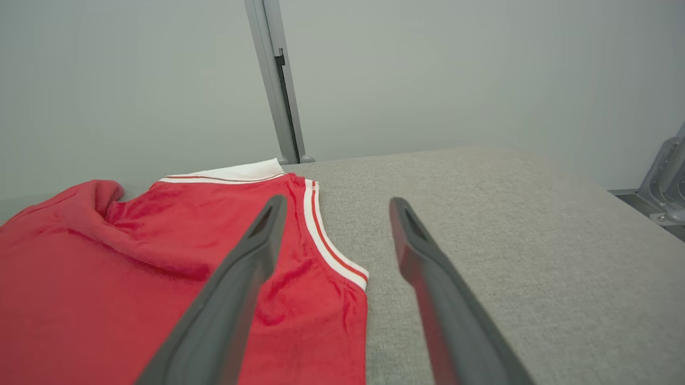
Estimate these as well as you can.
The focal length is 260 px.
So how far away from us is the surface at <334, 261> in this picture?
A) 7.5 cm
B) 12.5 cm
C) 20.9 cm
C) 20.9 cm
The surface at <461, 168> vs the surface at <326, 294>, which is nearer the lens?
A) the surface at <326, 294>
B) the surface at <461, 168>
A) the surface at <326, 294>
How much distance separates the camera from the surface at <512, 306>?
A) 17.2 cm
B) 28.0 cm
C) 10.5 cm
A) 17.2 cm
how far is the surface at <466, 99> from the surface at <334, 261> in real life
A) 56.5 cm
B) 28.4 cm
A) 56.5 cm
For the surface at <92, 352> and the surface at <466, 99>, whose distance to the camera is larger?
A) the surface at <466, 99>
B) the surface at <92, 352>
A) the surface at <466, 99>
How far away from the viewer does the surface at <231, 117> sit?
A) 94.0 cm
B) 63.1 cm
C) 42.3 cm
B) 63.1 cm
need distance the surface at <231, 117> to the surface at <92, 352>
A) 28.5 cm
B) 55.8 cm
B) 55.8 cm
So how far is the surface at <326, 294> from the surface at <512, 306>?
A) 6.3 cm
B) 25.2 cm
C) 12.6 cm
C) 12.6 cm
